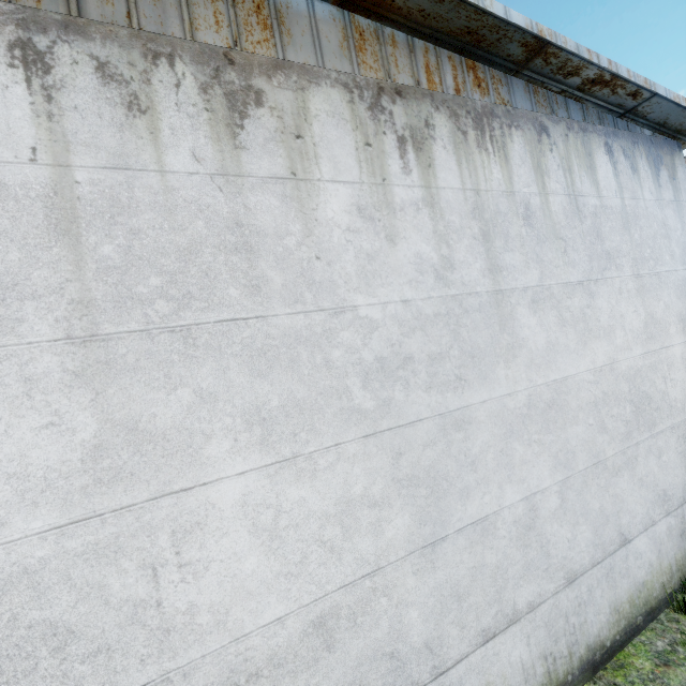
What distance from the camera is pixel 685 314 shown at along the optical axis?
659 centimetres

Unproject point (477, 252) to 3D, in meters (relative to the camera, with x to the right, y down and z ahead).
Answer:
(1.77, -1.19, 4.50)

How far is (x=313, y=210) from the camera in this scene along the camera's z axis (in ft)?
11.8

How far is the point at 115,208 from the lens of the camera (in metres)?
2.86

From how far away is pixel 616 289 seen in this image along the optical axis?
5727mm

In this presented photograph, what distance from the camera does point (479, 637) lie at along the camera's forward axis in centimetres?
391

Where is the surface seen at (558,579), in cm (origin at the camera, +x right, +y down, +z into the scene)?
(284, 311, 451)

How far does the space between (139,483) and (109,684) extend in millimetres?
1418

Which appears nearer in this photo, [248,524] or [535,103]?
[248,524]

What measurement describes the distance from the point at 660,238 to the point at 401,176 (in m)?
5.82

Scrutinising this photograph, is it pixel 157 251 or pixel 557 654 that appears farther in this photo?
pixel 557 654

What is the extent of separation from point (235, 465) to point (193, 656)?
1.49 m

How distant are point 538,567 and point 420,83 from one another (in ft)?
20.9

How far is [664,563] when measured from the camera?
5.50 metres

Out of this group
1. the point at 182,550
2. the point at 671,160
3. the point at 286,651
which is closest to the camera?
the point at 182,550

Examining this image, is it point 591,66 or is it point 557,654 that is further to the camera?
point 591,66

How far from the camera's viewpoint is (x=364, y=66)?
4.05m

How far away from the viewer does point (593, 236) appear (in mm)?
5605

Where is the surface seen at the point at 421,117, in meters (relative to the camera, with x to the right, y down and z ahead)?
(1.00, -2.85, 4.34)

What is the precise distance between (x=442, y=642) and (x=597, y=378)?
13.8 feet

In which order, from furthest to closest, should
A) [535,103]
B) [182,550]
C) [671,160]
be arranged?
1. [671,160]
2. [535,103]
3. [182,550]

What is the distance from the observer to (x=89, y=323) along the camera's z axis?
2.71 m

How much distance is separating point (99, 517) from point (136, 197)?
2586 mm
